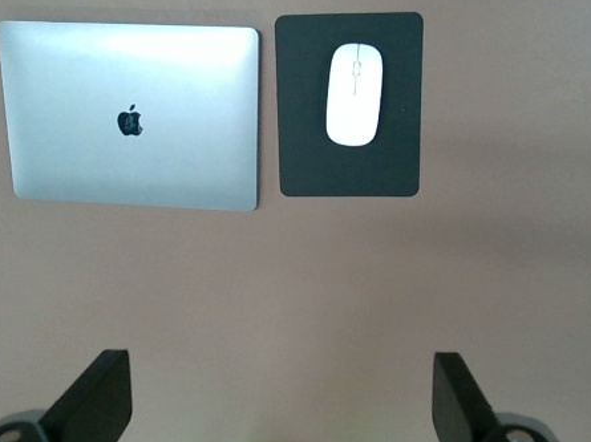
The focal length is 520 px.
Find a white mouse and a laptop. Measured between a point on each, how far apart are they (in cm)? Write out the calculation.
White mouse: at (355, 85), depth ≈ 56.5 cm
Laptop: at (128, 114), depth ≈ 59.5 cm
Gap in the image plane ≈ 26.2 cm
Depth gap = 59.5 − 56.5 = 3.0 cm
Distance = √(gap in the image plane² + depth gap²) = √(26.2² + 3.0²) = 26.4 cm
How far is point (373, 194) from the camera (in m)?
0.61
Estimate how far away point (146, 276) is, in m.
0.65
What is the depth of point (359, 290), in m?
0.64
